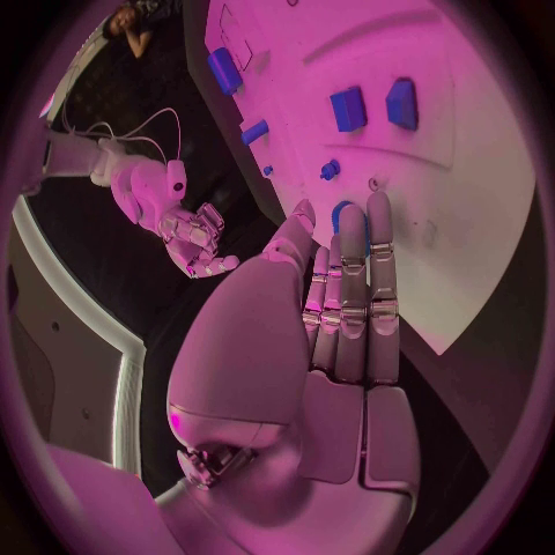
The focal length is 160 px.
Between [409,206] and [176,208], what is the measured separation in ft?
1.10

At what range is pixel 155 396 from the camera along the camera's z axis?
0.85m

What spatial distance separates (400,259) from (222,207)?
0.92 metres

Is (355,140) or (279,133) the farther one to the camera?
(279,133)

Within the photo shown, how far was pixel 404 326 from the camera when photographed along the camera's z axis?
0.566 ft

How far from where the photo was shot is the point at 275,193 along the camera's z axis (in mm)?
375

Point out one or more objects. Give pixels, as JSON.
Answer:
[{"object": "blue gear", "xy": [335, 216]}]

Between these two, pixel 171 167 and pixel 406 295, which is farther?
pixel 171 167

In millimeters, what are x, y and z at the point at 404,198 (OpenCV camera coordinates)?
(92, -48, 90)

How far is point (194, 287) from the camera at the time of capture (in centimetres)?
119.3

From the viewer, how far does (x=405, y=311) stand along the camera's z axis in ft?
0.51

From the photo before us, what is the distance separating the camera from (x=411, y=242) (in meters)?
0.10

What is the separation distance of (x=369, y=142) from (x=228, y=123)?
486mm

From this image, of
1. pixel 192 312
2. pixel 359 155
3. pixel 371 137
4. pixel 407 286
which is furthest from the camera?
pixel 192 312

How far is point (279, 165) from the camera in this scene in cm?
23.6

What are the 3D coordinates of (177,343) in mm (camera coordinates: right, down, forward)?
(-754, 388, 975)

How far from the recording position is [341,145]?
0.11 metres

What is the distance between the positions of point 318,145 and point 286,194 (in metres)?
0.17
